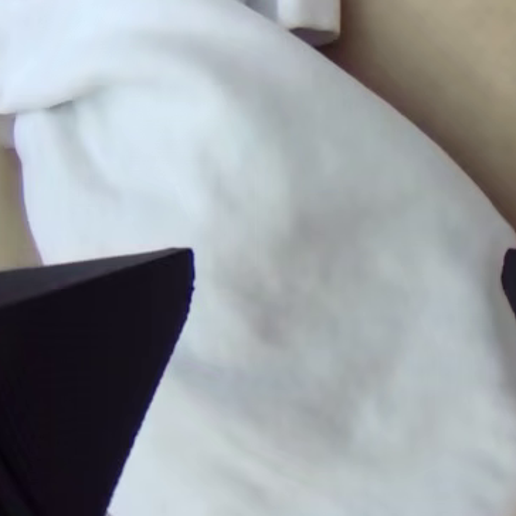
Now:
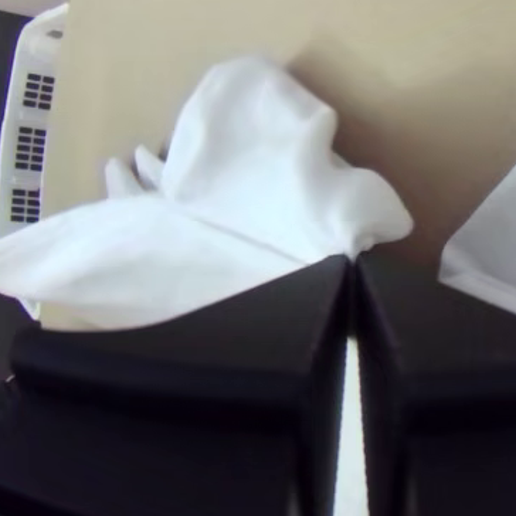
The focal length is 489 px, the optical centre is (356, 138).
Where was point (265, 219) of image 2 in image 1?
[88, 109]
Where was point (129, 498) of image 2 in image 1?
on the gripper
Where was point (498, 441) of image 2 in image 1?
on the gripper
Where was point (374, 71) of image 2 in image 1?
out of view
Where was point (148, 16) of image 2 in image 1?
out of view
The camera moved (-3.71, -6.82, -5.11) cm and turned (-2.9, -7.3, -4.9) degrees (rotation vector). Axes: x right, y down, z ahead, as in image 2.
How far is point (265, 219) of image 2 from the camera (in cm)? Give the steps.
In image 1: (88, 109)
Lens distortion: too large to triangulate
Estimated depth ≈ 23.4 cm
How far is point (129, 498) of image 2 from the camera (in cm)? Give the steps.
In image 1: it moves with the camera, so can't triangulate
Estimated depth ≈ 2.8 cm
